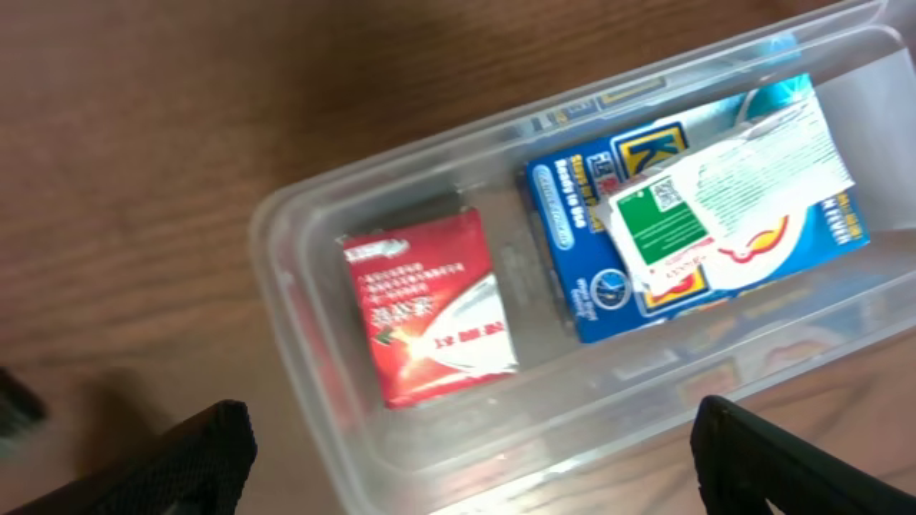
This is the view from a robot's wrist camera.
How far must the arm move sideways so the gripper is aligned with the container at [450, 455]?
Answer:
0.6 cm to the left
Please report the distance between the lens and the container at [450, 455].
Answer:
26.5 cm
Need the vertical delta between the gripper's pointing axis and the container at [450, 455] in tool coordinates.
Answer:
14.6 cm down
